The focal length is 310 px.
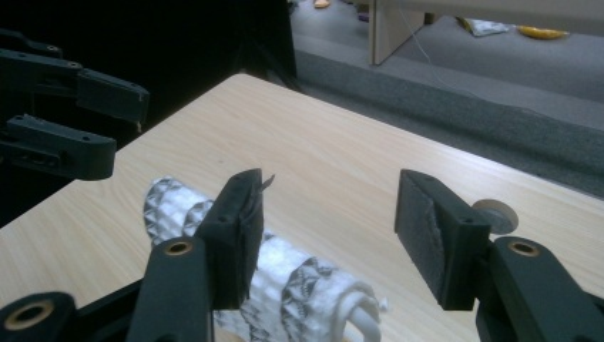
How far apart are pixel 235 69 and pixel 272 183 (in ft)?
4.061

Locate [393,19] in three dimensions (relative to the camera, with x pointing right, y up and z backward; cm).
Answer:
(50.4, 82.7, -166.2)

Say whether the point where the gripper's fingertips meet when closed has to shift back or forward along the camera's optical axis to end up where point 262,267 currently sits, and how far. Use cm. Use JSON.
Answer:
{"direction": "forward", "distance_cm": 3.0}

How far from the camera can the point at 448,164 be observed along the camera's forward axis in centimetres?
41.6

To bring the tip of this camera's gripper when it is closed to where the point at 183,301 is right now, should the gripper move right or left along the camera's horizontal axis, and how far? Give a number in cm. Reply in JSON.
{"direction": "left", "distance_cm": 2.9}

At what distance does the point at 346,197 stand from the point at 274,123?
0.656 feet

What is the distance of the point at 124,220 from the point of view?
431 mm

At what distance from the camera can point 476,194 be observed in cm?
37.8

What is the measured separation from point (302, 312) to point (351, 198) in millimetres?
277

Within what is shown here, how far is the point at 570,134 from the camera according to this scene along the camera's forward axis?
1.225 m

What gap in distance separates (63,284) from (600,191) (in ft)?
4.841

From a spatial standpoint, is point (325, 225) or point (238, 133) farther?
point (238, 133)

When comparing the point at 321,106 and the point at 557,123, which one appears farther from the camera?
the point at 557,123

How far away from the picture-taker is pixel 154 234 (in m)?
0.191

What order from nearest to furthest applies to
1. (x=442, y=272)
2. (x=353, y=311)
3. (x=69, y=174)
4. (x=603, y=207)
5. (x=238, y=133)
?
(x=442, y=272) < (x=353, y=311) < (x=69, y=174) < (x=603, y=207) < (x=238, y=133)

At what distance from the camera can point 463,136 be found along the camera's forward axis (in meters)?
1.316

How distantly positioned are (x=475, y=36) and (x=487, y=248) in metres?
2.195

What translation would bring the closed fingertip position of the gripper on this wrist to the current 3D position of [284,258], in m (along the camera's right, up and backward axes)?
(-0.017, -0.032, -0.030)

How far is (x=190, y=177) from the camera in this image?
18.50 inches

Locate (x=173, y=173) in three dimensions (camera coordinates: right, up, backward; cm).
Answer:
(-19.9, -0.1, -48.2)

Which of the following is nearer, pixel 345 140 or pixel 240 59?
pixel 345 140

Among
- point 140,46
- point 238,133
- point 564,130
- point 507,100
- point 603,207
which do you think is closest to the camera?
point 603,207

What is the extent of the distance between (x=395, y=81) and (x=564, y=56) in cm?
87.0

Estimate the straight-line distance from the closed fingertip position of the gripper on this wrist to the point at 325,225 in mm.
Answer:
274

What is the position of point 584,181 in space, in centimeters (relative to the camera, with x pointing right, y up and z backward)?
(100.1, -3.3, -108.1)

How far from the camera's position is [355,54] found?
187.0 centimetres

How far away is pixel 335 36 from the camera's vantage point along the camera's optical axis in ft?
6.776
